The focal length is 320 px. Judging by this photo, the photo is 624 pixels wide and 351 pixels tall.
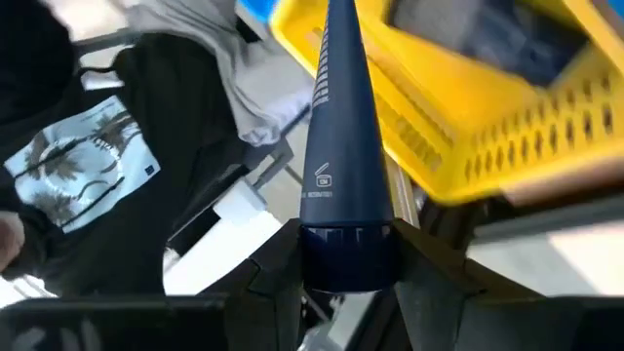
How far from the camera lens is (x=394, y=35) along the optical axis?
0.641 feet

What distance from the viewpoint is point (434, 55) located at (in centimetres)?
19.2

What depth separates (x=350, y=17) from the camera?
94 mm

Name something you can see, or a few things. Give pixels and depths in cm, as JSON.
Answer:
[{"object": "dark blue tube", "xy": [335, 146], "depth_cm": 8.8}, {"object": "black printed shirt", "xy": [88, 167], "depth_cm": 54.7}]

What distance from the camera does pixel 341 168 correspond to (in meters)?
0.087

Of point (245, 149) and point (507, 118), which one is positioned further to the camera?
point (245, 149)

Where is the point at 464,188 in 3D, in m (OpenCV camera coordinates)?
(0.089, 0.006, 0.188)

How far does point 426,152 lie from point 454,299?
0.151m

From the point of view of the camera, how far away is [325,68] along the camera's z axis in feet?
0.305

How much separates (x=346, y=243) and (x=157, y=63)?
2.320ft

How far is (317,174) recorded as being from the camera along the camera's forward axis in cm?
9.0

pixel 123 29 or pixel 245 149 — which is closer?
pixel 245 149

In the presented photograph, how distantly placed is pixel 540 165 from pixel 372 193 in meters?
0.114

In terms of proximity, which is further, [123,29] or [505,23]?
[123,29]

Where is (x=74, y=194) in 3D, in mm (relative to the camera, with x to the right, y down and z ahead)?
(-406, 27, 532)

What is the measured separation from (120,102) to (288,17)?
1.848 feet

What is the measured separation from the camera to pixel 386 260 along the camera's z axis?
8.8cm

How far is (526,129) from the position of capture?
17.3 centimetres
